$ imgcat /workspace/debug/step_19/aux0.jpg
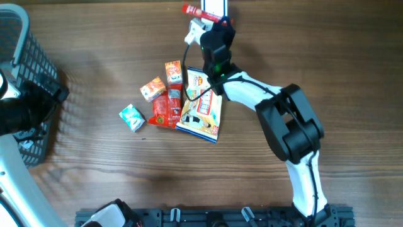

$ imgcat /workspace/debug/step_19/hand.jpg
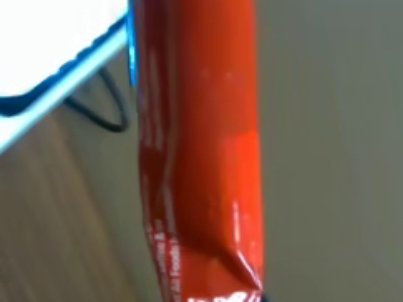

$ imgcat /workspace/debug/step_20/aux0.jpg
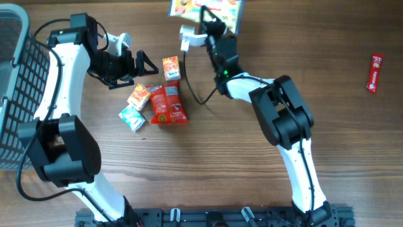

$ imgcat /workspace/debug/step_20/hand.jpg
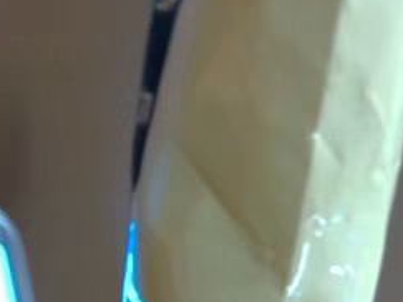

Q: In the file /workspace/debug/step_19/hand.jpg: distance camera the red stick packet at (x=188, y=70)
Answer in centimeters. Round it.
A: The red stick packet at (x=188, y=70) appears at a camera distance of 6 cm.
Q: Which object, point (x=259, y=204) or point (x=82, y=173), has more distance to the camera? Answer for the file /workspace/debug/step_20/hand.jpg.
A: Of point (x=259, y=204) and point (x=82, y=173), the one farther from the camera is point (x=82, y=173).
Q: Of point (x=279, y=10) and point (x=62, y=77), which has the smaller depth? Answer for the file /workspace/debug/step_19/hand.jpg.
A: Between point (x=279, y=10) and point (x=62, y=77), the one that comes first in depth is point (x=62, y=77).
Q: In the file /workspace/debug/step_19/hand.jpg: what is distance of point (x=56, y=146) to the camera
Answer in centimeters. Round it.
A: The depth of point (x=56, y=146) is 32 cm.
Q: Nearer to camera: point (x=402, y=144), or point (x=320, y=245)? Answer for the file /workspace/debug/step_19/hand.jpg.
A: Checking point (x=402, y=144) against point (x=320, y=245), the one with less depth is point (x=402, y=144).
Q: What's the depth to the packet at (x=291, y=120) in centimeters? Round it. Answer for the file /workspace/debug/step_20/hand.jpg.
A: Relative to the camera, the packet at (x=291, y=120) sits at a depth of 6 cm.
